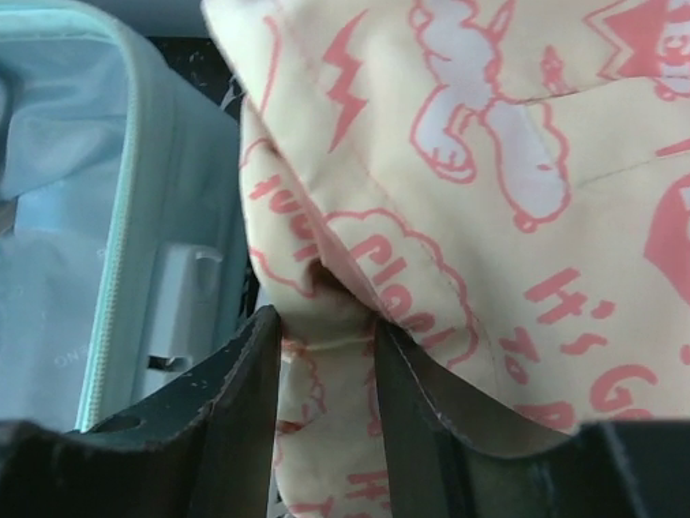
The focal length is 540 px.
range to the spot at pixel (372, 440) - 137 millimetres
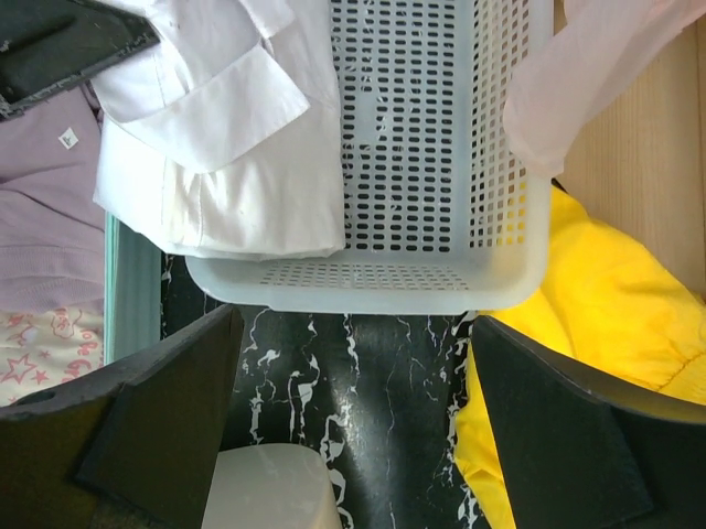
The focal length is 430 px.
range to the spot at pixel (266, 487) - 303 millimetres
